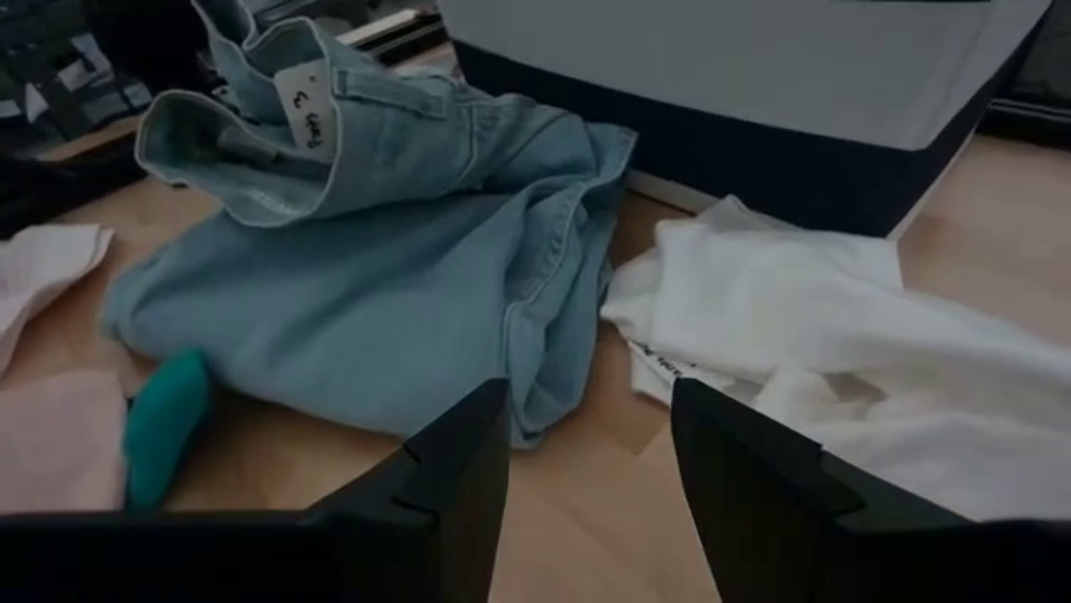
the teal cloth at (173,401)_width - 29 millimeters.
